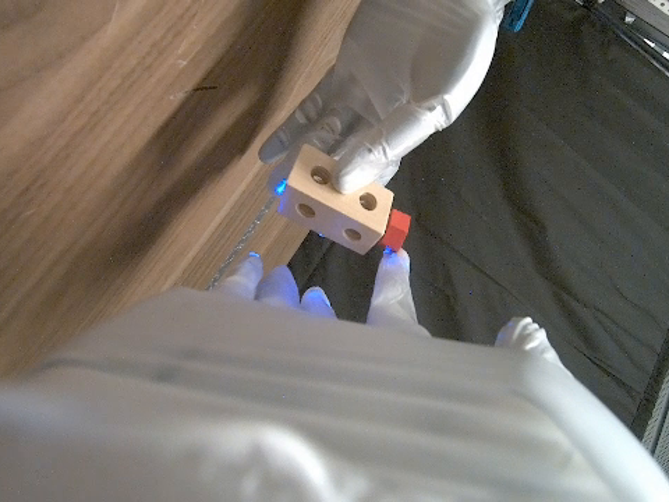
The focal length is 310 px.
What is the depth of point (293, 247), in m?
0.615
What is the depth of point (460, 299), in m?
0.687
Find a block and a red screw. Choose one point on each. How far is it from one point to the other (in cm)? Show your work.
Block: pixel (336, 205), depth ~ 18.0 cm
Red screw: pixel (397, 227), depth ~ 18.6 cm
Difference in the image plane ~ 3.8 cm
Depth difference = 18.6 - 18.0 = 0.6 cm
Straight-line distance = sqrt(difference in the image plane**2 + depth difference**2) = sqrt(3.8**2 + 0.6**2) = 3.8 cm
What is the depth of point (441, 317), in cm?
67.4
